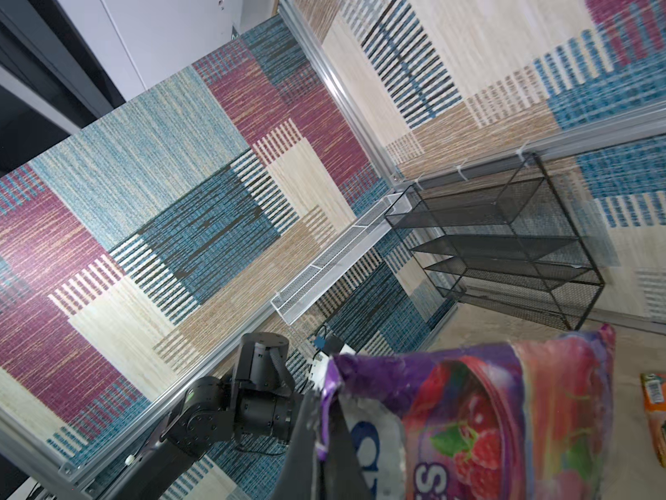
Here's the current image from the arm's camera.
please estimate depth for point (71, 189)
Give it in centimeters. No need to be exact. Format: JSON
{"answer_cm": 57}
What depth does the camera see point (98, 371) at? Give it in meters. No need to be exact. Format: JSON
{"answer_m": 0.59}
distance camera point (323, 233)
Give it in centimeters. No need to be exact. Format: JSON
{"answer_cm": 79}
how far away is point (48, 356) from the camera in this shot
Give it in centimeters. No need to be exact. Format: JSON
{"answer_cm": 56}
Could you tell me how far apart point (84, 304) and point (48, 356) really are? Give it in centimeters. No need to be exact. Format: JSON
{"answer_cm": 12}
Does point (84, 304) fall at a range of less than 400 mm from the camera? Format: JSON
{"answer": false}
